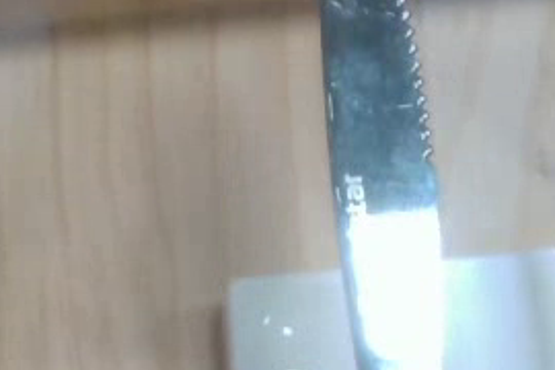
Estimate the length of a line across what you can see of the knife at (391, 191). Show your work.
Actual span: about 1.4 cm
Edges: (335, 198), (435, 187)
Apparent span = sqrt((435 - 335)^2 + (198 - 187)^2) = 101 px
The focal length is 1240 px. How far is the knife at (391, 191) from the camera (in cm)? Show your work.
Distance from the camera = focal length * actual span / apparent span = 1240 * 1.4 / 101 = 17.2 cm
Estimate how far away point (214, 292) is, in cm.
28.8
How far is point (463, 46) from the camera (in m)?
0.301
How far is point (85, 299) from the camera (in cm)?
29.2
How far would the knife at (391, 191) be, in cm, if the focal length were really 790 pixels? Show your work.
Distance from the camera = focal length * actual span / apparent span = 790 * 1.4 / 101 = 11.0 cm
